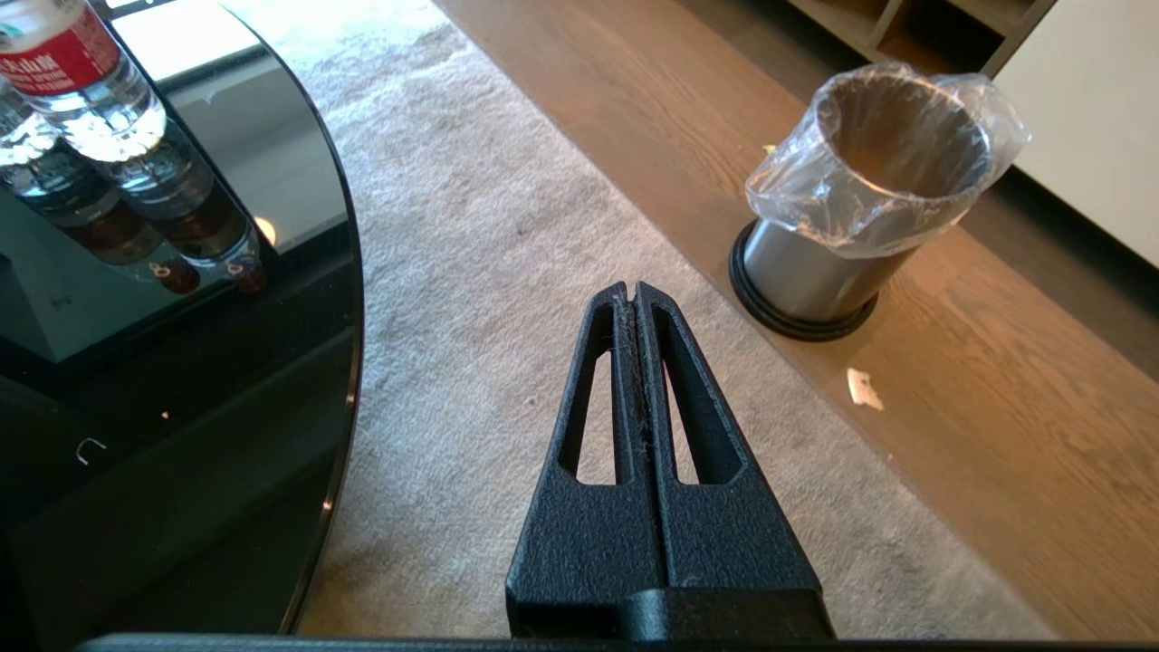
Prompt: Give me the depth of the trash bin at (903, 143). Report lengths in centimeters.
Response: 72.2 cm

Prompt: The trash bin at (903, 143): how wide? Report lengths in centimeters.
Response: 17.7 cm

